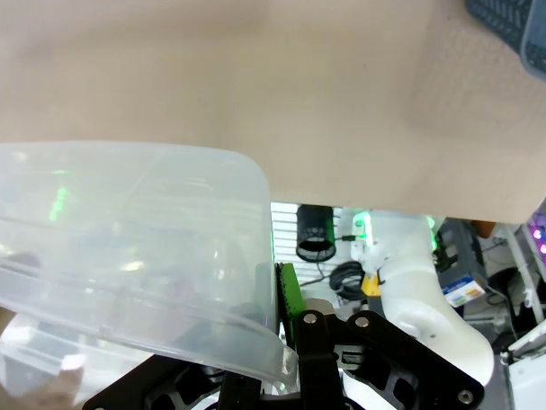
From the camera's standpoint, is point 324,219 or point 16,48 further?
point 324,219

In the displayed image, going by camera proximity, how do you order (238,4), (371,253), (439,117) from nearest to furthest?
(238,4), (439,117), (371,253)

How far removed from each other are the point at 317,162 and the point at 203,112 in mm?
156

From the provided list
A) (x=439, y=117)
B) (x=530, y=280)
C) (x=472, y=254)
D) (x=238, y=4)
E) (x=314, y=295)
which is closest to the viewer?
(x=238, y=4)

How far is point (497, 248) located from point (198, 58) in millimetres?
2297

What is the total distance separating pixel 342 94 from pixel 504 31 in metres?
0.191

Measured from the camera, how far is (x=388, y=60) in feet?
1.018

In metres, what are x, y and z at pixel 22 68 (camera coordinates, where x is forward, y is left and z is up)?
(0.317, 0.336, 0.186)

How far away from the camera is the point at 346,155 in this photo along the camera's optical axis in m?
0.405

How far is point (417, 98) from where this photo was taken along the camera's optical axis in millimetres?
337

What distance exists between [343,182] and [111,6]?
0.365 metres

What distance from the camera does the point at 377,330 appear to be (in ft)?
0.322

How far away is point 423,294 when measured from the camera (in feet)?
1.588

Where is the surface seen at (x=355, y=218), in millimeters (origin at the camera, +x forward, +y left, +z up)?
(660, -170, -28)

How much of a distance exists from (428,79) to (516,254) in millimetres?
1629

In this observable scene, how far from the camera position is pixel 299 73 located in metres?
0.330

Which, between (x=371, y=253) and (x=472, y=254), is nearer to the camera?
(x=371, y=253)

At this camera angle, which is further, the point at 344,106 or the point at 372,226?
the point at 372,226

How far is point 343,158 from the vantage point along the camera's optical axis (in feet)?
1.341

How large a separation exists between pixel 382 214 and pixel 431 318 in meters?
0.228

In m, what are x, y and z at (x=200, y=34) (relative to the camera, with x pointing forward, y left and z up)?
(0.303, 0.075, 0.178)

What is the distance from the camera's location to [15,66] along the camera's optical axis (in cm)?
31.4

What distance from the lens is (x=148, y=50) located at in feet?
1.035
